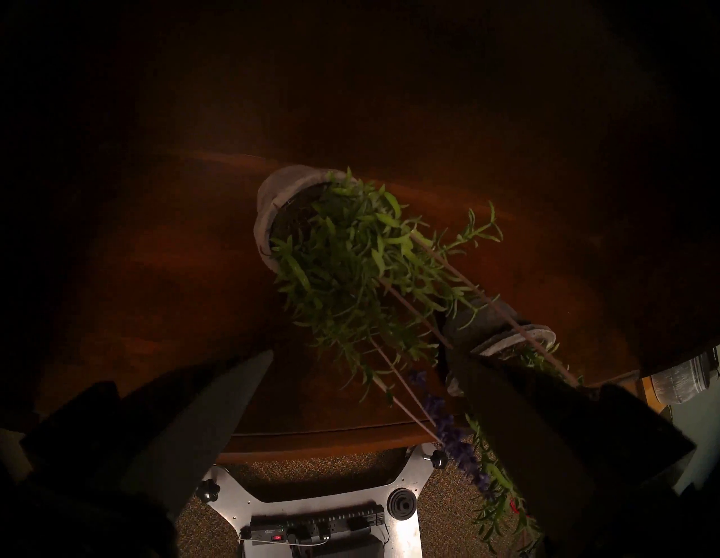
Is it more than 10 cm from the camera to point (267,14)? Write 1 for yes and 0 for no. 1
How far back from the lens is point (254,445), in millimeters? 185 mm.
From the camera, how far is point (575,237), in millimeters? 495 mm.
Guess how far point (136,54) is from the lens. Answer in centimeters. 17.8 cm.
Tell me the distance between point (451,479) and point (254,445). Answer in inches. 41.6 in.
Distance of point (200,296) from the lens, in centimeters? 21.5 cm.
